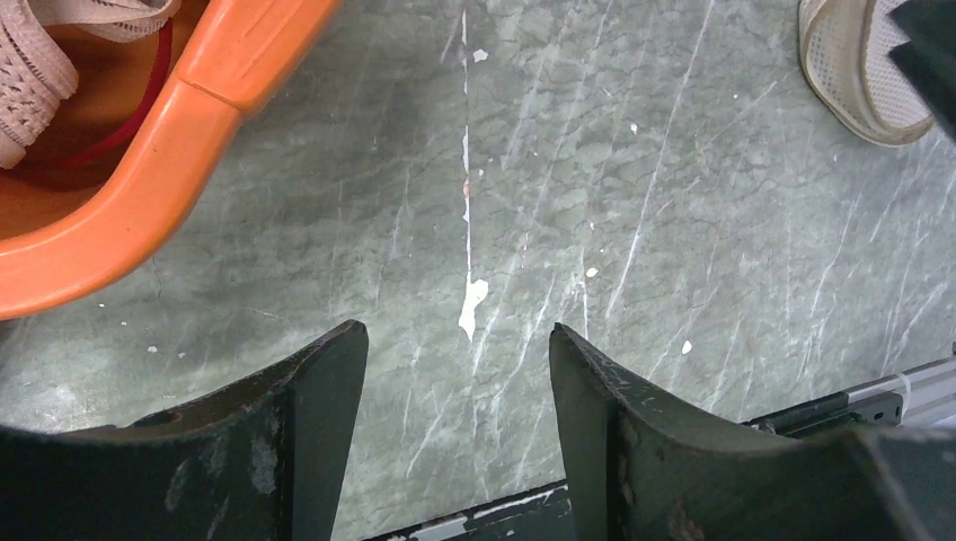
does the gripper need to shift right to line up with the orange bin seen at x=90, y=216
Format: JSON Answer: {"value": false}
